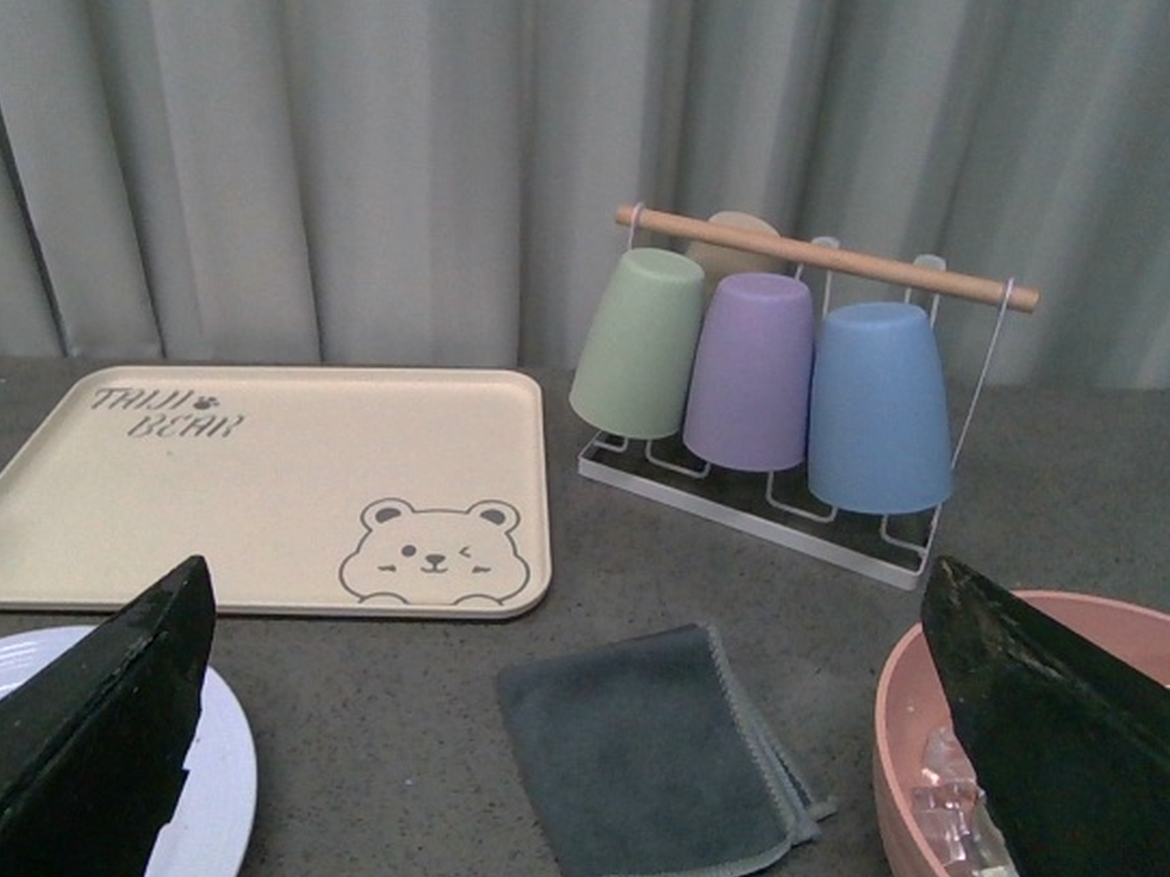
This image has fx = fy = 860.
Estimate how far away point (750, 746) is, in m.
0.408
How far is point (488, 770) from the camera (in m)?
0.406
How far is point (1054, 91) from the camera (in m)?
0.632
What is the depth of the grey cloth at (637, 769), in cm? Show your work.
Actual size ≈ 12.1 cm
Edge pixels: (531, 802), (768, 729)
Size in pixels = √((768 - 531)² + (802 - 729)²) = 248 px
Distance = focal length × actual size / size in pixels = 860 × 12.1 / 248 = 42.0 cm
